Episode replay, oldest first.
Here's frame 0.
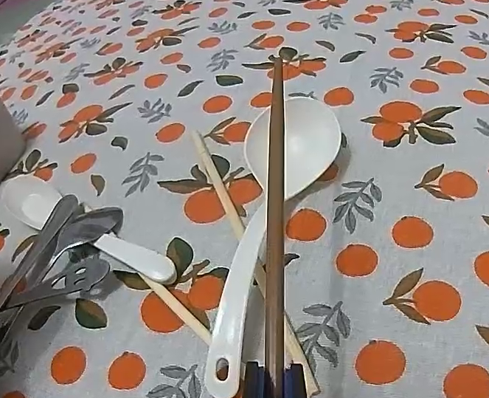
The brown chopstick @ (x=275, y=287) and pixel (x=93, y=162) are 22 cm apart.
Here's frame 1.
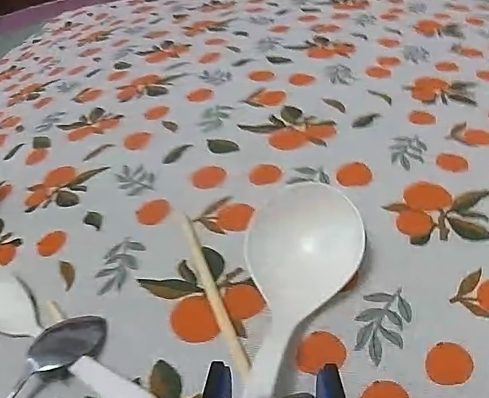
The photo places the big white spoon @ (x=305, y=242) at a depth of 21 cm.
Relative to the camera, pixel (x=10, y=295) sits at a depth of 24 cm.
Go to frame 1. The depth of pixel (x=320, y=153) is 28 cm.
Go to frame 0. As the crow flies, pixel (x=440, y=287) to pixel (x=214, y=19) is 36 cm.
